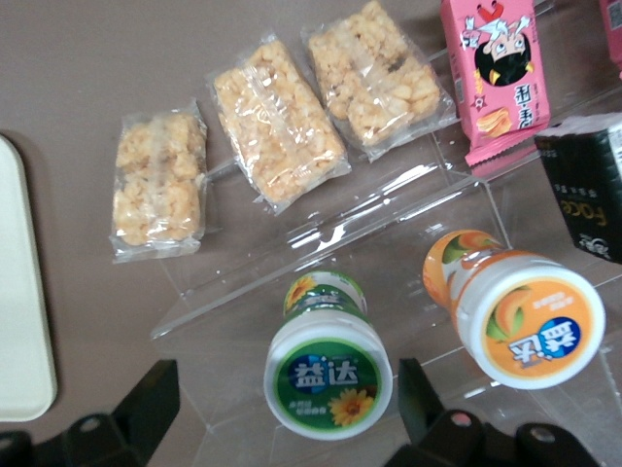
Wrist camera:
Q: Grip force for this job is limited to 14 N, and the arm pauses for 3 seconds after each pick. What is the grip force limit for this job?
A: 14 N
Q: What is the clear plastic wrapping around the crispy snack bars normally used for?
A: It keeps the food clean and fresh until someone eats it.
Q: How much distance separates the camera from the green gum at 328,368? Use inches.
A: Roughly 6.0 inches
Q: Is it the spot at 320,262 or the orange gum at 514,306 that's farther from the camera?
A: The spot at 320,262
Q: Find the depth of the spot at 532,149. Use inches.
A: Roughly 8.8 inches
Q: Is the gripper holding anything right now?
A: No, the gripper's black jaws are open and nothing is held between them.
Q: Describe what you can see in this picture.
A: Three wrapped crispy snack bars, a pink snack packet, a black box and two white-lidded containers with green and orange labels sit on or around a clear plastic tray, with black gripper jaws at the bottom edge.
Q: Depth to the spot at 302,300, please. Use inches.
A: Roughly 7.6 inches
